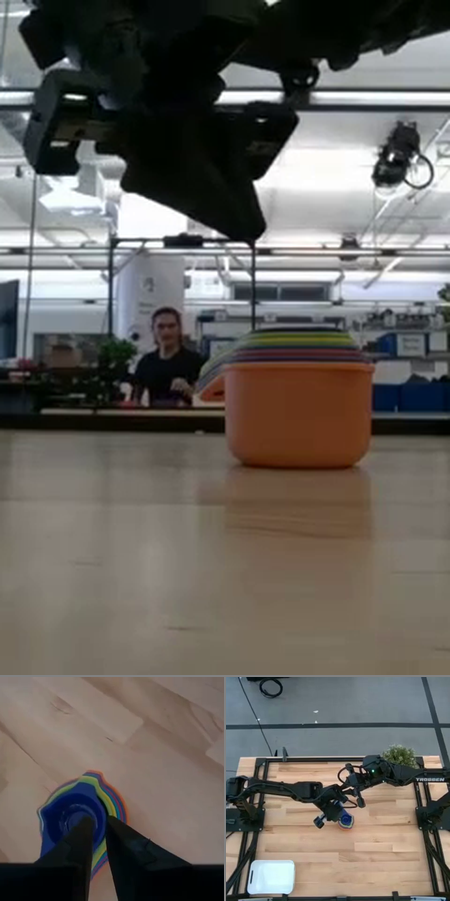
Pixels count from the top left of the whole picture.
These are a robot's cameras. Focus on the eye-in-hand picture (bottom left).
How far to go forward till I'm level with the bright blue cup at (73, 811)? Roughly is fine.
64 mm ahead.

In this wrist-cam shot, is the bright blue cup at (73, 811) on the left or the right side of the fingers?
Left, judging by the image.

